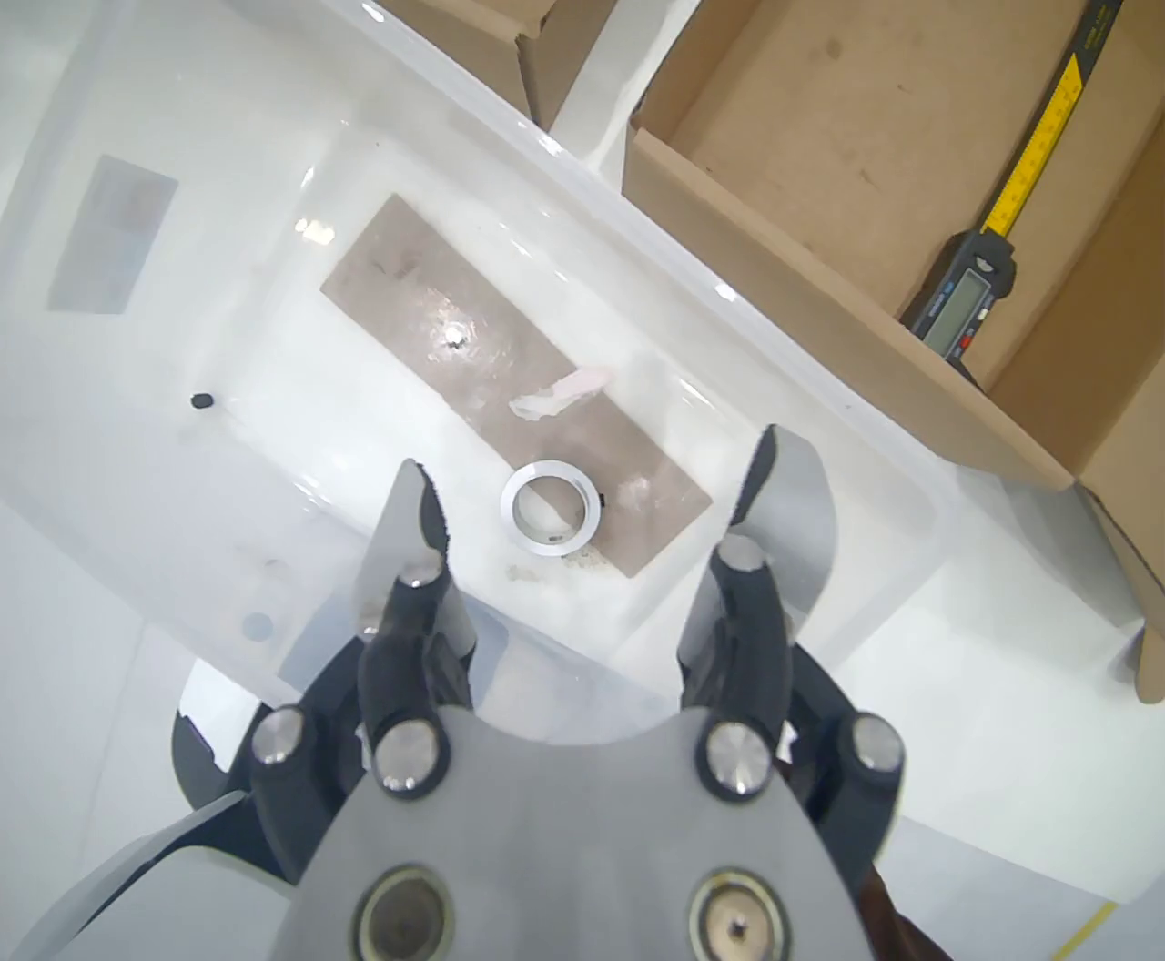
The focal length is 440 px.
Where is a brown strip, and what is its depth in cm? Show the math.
Position in the image: (402, 281)
Opposite edges: (356, 240), (672, 539)
Size in pixels = sqrt((672 - 356)^2 + (539 - 240)^2) = 435 px
True size: about 21.4 cm
Depth = focal length * true size / size in pixels = 440 * 21.4 / 435 = 21.6 cm
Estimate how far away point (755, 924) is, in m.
0.043
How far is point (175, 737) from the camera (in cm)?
70.2
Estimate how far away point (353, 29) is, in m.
0.105
